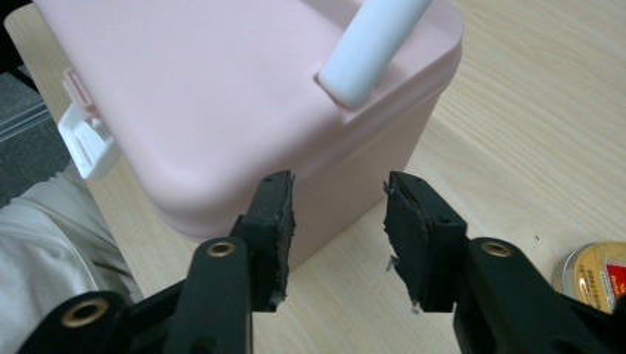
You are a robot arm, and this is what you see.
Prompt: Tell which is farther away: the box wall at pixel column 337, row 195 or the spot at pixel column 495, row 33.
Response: the spot at pixel column 495, row 33

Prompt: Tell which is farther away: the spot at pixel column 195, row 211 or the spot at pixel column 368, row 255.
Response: the spot at pixel column 368, row 255

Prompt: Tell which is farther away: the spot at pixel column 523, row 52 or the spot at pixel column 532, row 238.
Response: the spot at pixel column 523, row 52

